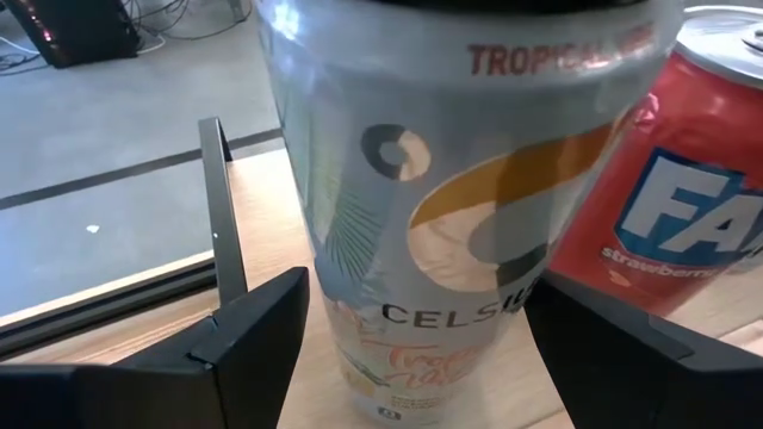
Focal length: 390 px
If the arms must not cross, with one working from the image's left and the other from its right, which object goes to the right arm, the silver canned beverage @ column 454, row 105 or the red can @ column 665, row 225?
the red can
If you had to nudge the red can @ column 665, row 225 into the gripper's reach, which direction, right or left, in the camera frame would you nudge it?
left
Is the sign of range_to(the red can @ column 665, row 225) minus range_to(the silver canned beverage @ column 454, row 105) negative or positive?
positive
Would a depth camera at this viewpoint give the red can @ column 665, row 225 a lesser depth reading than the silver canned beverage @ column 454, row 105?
no
